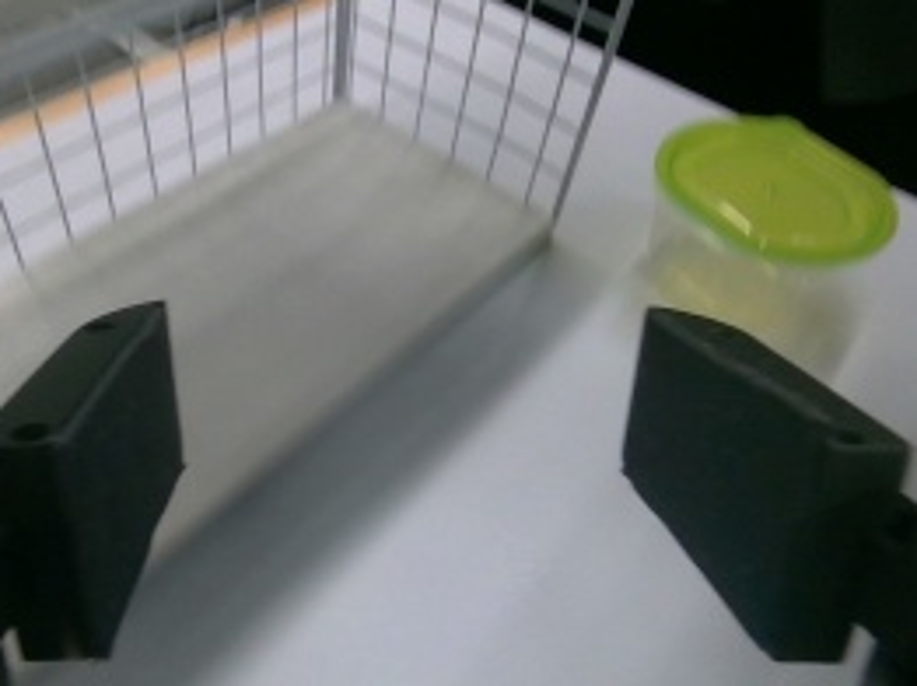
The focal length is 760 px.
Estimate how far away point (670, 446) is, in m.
0.10
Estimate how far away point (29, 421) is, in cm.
7.5
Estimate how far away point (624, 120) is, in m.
0.49
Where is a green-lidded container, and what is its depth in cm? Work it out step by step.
Position in the image: (778, 211)
Edges: (660, 180), (848, 266)
Size in the image = sqrt((848 - 660)**2 + (266 - 180)**2) = 207 px
Real size ~ 8.6 cm
Distance = focal length * real size / size in the image = 760 * 8.6 / 207 = 31.6 cm
